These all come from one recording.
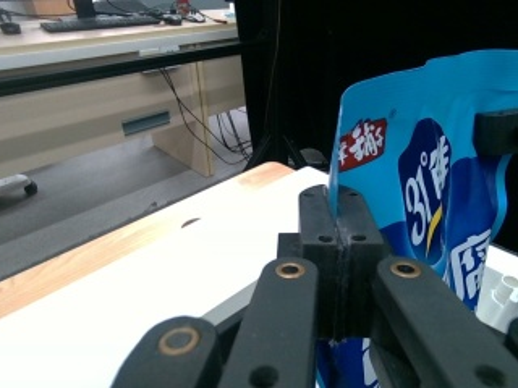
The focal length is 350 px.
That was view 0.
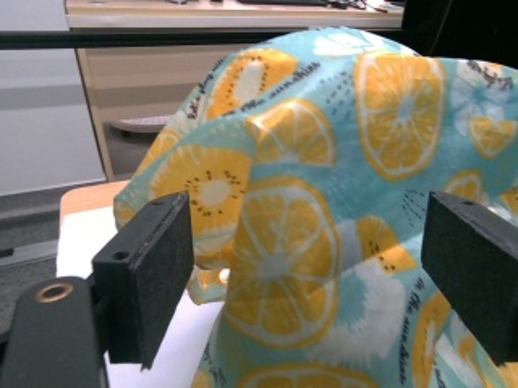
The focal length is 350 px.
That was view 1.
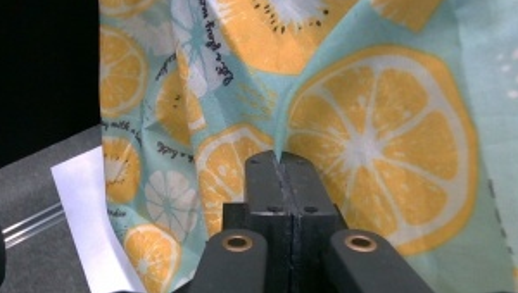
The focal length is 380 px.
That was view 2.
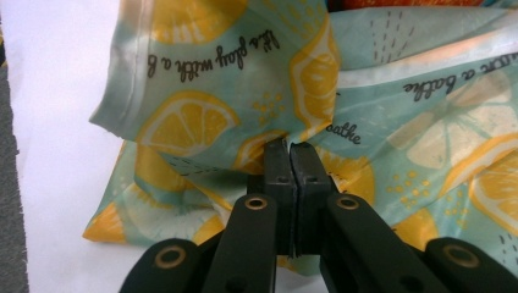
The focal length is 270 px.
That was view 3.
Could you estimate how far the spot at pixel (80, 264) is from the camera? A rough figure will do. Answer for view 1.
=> 15 in
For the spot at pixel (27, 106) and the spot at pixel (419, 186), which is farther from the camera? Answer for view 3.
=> the spot at pixel (27, 106)
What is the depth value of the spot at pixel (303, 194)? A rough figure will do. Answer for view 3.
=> 3 in
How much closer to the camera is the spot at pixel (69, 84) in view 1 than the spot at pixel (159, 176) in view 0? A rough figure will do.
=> 25 in
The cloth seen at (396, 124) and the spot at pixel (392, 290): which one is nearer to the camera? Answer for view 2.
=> the spot at pixel (392, 290)
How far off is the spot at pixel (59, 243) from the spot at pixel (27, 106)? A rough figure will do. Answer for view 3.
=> 3 in
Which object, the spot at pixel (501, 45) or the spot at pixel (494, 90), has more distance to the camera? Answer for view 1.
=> the spot at pixel (501, 45)
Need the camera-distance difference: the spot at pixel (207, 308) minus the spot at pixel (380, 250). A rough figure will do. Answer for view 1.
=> 8 in
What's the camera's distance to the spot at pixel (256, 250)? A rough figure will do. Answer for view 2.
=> 3 in
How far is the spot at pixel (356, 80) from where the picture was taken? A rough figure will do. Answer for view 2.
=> 4 in
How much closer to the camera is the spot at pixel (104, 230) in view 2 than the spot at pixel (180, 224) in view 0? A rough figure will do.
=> 11 in
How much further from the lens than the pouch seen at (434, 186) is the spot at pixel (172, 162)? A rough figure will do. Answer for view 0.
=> 74 in
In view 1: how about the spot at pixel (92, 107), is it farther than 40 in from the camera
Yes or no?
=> yes
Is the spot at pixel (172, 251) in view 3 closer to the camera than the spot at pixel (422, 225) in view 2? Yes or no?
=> yes
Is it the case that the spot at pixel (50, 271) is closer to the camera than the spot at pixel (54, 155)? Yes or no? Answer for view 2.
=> yes
